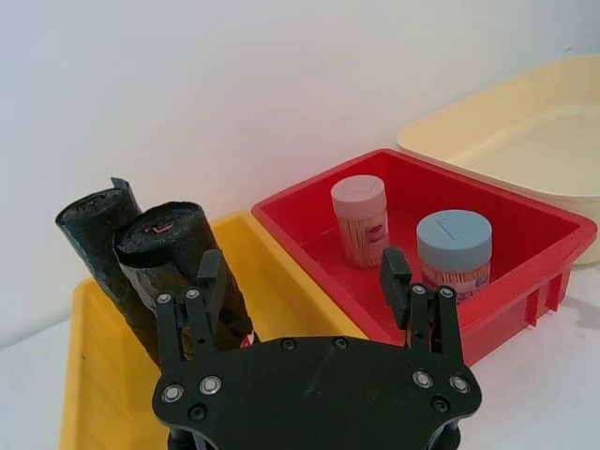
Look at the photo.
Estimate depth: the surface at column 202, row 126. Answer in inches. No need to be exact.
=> 16 inches
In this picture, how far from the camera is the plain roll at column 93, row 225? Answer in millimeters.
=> 221 millimeters
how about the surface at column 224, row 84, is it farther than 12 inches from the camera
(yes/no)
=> yes
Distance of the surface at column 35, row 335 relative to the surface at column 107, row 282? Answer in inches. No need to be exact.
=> 9 inches
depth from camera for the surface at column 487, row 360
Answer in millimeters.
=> 258 millimeters
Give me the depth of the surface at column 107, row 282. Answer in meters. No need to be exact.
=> 0.24 meters
